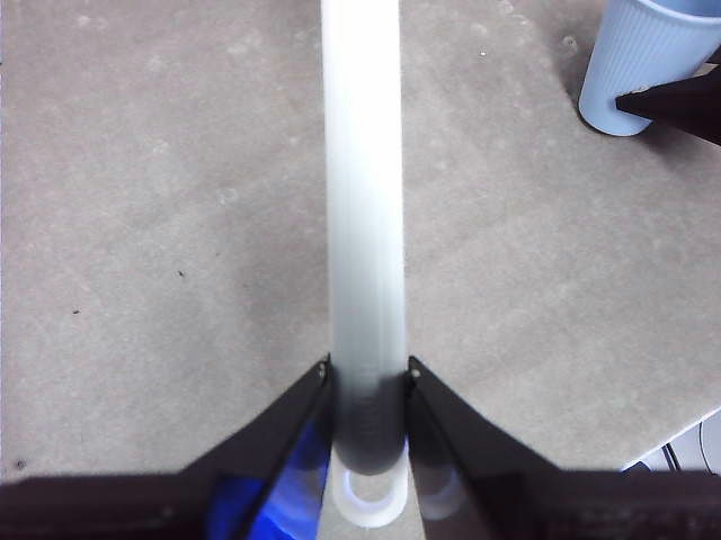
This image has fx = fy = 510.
From where the picture was taken, the handle at (363, 203) is about 113 mm away.
The depth of the spot at pixel (536, 47) is 440 mm.
The camera is separated from the spot at pixel (612, 295) by 357 mm.
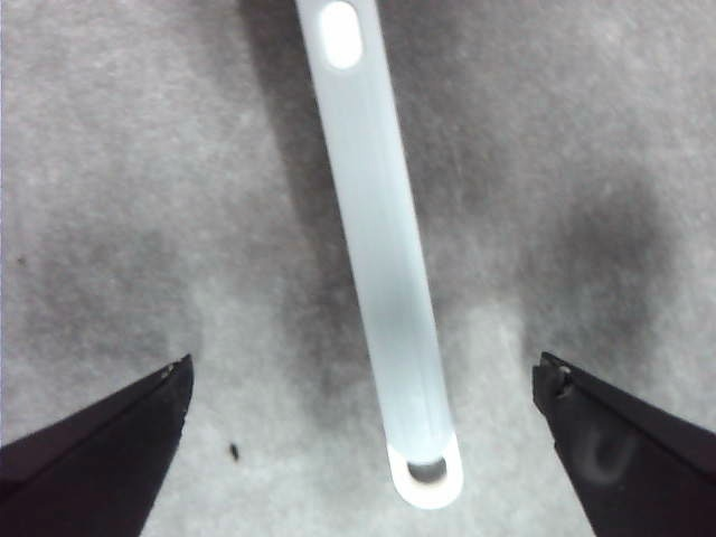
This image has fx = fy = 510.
From where the picture was taken, the cup brush at (380, 270) is about 126 mm away.
The depth of the spot at pixel (104, 60) is 143 mm.
The camera is separated from the spot at pixel (384, 291) by 127 mm.
